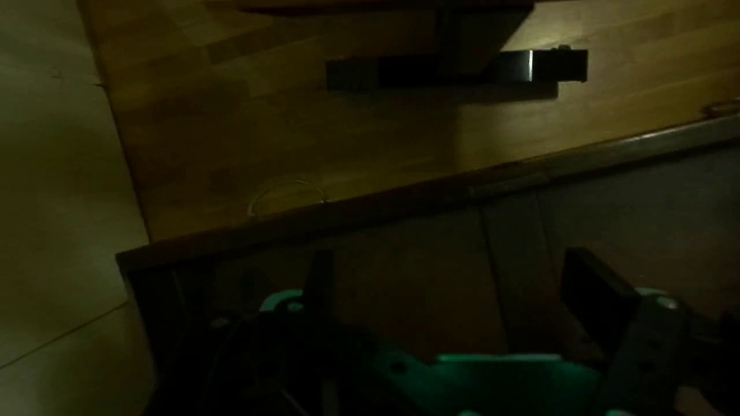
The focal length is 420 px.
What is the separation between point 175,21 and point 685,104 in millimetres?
1397

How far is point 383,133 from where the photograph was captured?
1.176 m

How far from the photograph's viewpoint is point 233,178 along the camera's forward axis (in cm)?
124.4

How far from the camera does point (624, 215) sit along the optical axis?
492 mm

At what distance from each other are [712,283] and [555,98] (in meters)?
0.738

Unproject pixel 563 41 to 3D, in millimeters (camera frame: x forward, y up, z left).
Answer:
(1101, 439, -496)

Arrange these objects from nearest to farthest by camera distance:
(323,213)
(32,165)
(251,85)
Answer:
1. (323,213)
2. (32,165)
3. (251,85)

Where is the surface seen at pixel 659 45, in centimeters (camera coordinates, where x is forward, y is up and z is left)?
(108.0, 42.0, -73.1)

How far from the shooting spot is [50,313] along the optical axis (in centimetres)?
88.9

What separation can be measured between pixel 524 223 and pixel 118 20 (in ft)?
4.254

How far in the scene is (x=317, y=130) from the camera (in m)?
1.196

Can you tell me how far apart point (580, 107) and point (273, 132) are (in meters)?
0.839

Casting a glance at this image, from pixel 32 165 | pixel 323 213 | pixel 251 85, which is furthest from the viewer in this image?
pixel 251 85

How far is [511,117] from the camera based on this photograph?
44.75 inches

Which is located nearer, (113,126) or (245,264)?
(245,264)

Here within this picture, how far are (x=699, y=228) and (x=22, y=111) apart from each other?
128.7cm

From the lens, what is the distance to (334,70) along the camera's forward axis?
105.0 cm

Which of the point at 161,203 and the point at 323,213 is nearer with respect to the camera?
the point at 323,213

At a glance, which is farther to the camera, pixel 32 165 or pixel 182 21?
pixel 182 21

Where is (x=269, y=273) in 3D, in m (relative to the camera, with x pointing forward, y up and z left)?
(0.527, -0.079, 0.129)

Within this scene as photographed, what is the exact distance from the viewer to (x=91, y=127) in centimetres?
116.0

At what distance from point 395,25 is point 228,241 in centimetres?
89.2

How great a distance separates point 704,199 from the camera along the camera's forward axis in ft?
1.589
